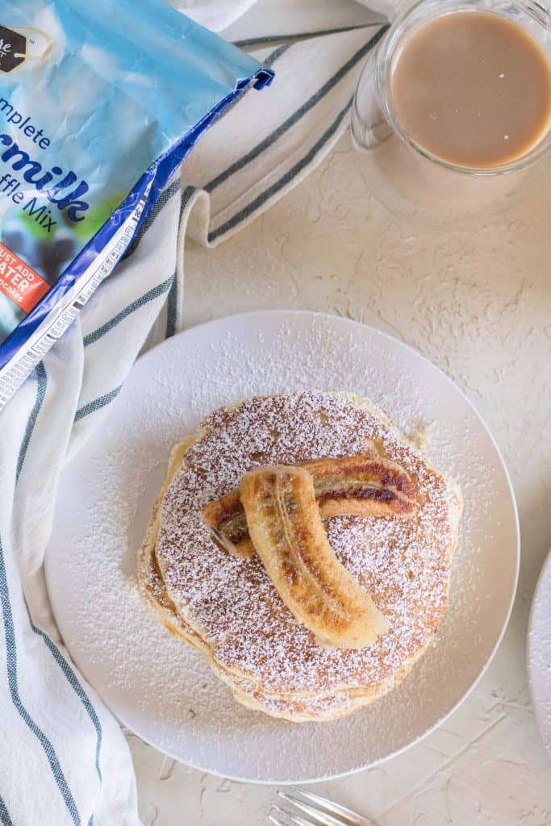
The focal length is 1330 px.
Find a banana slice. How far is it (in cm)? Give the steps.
Pixel: (331, 495)
Endpoints: (207, 522), (411, 479)
Size in the image = sqrt((411 - 207)^2 + (522 - 479)^2) = 208 px
Physical size: about 9.4 cm
Depth = focal length * physical size / size in the image = 1330 * 9.4 / 208 = 60.1 cm
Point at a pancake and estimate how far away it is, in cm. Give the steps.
Pixel: (244, 586)
Endpoints: (247, 400), (348, 712)
Size in the image = sqrt((348 - 247)^2 + (712 - 400)^2) = 328 px
Physical size: about 15.5 cm
Depth = focal length * physical size / size in the image = 1330 * 15.5 / 328 = 62.9 cm
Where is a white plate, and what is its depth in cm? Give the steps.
Pixel: (132, 487)
Endpoints: (139, 732), (403, 345)
Size in the image = sqrt((403 - 139)^2 + (732 - 345)^2) = 468 px
Physical size: about 23.4 cm
Depth = focal length * physical size / size in the image = 1330 * 23.4 / 468 = 66.5 cm
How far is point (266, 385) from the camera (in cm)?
67.6
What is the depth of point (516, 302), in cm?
70.8
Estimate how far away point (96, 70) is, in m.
0.59
